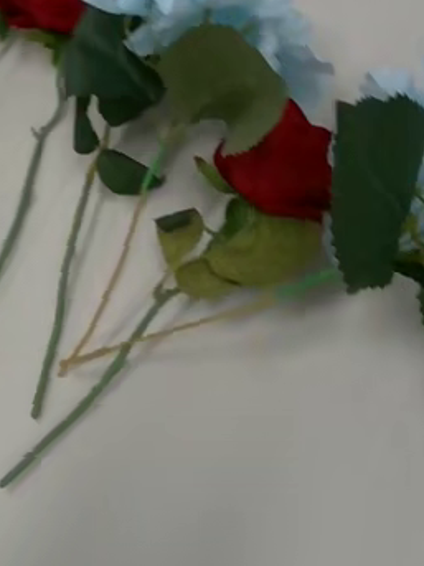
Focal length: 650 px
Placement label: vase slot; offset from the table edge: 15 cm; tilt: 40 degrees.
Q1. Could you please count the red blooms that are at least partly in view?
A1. There are two red blooms at least partly in view.

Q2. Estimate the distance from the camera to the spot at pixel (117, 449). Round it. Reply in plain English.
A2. Roughly 16 inches from the viewpoint.

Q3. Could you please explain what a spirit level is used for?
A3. A spirit level is used to check whether a surface is perfectly horizontal or vertical.

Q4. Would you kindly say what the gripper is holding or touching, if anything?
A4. Nothing; no gripper is visible

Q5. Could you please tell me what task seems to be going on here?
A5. Possibly sorting or arranging flowers

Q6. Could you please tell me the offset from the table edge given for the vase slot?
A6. The offset from the table edge is 15 cm.

